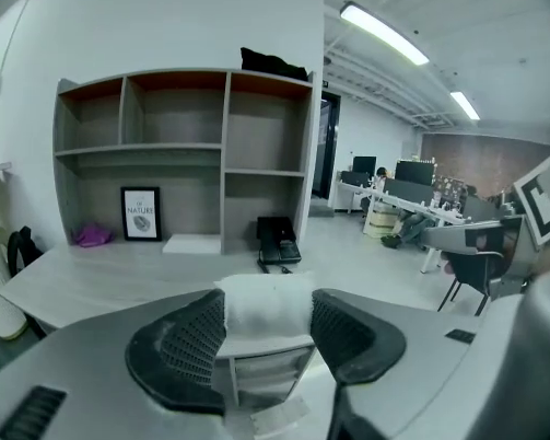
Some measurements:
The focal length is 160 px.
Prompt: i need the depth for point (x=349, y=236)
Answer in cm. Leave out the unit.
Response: 259

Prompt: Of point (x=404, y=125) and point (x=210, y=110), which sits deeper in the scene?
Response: point (x=404, y=125)

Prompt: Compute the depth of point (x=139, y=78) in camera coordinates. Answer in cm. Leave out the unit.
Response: 28

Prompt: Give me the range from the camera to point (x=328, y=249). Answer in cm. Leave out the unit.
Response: 215

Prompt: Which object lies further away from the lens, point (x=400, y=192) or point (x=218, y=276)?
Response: point (x=400, y=192)

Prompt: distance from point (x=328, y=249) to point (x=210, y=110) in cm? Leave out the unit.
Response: 208

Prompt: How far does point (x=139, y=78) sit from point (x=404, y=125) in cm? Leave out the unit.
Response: 538

